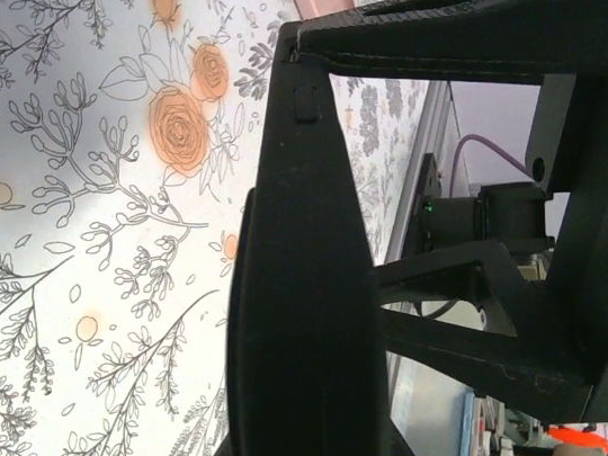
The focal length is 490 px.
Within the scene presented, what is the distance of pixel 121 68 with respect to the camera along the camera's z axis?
0.630 ft

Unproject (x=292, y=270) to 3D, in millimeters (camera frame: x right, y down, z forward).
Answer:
(-1, 5, 55)

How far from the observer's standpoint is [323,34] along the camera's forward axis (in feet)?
0.341

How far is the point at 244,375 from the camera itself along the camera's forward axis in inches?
1.92

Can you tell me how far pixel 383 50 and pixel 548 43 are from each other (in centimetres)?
3.1

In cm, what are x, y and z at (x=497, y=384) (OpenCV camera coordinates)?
(5.3, 4.3, 13.2)

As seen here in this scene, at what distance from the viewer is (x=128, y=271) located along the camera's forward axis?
192 millimetres

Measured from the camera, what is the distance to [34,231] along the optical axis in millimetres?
158

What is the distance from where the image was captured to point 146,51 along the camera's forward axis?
8.06 inches

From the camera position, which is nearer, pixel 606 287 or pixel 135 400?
pixel 606 287

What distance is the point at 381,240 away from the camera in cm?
47.1

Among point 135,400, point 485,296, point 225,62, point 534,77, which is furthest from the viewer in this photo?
point 225,62

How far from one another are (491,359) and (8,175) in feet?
0.501

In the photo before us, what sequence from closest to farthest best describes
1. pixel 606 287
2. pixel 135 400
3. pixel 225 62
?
pixel 606 287
pixel 135 400
pixel 225 62

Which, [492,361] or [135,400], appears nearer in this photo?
[492,361]

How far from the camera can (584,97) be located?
5.13 inches

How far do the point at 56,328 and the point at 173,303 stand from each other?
0.057 meters

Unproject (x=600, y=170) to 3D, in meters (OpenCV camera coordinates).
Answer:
(0.078, -0.015, 0.128)

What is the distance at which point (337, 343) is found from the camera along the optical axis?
49 mm

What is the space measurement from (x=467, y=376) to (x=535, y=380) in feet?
0.056

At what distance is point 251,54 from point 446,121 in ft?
1.771

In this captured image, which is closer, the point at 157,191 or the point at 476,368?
the point at 476,368

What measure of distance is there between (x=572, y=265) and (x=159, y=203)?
0.515ft
